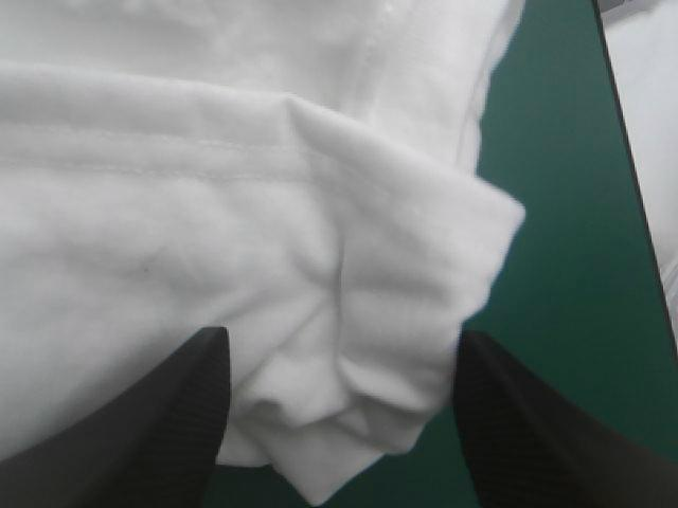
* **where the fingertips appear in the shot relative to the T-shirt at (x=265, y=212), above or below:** Below.
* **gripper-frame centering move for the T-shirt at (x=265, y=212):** Left: 2.0 centimetres; up: 3.0 centimetres.
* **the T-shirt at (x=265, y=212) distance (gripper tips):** 4.3 centimetres.
